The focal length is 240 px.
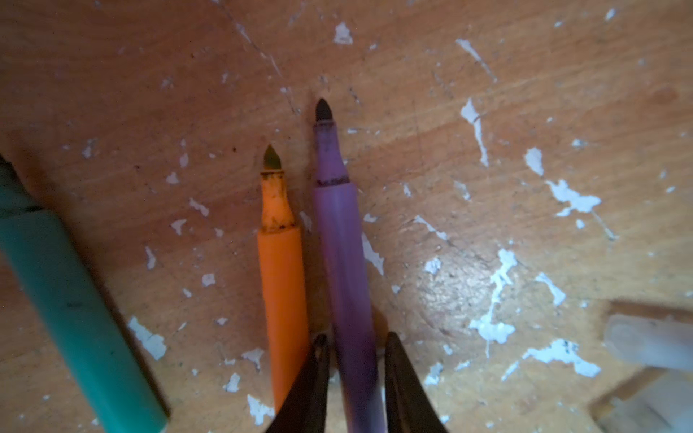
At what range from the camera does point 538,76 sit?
0.085m

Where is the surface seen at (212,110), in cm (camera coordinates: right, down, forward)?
(-5.1, -3.3, 8.9)

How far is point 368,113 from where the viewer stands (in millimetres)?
88

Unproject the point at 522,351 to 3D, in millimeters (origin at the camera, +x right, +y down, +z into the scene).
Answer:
(69, 54, 99)

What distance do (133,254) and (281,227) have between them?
6.6 cm

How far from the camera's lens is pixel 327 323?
0.099m

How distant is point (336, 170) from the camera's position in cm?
7.8

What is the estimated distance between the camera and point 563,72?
0.276 feet

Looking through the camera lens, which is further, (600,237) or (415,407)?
(600,237)

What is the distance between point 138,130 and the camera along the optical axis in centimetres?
9.0

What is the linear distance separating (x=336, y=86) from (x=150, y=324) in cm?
11.7

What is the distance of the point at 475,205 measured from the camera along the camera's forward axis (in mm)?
91

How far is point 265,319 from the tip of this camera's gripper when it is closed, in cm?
3.6

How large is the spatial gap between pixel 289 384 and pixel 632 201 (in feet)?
0.461

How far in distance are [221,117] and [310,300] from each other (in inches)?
2.90

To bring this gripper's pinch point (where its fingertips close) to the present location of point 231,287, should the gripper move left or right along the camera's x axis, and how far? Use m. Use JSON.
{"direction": "left", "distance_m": 0.048}

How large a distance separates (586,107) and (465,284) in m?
0.073

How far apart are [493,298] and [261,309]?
93 millimetres

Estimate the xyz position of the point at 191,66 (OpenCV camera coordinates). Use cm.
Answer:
(-5.8, -4.7, 8.7)

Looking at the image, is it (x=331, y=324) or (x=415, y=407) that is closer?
(x=415, y=407)

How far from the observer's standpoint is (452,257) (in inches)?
3.70

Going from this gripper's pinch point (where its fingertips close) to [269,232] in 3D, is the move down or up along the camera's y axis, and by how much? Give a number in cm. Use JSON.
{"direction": "up", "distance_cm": 4.3}

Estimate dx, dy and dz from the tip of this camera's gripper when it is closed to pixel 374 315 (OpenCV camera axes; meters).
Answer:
(0.010, -0.011, 0.004)

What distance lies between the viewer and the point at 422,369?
0.331 ft
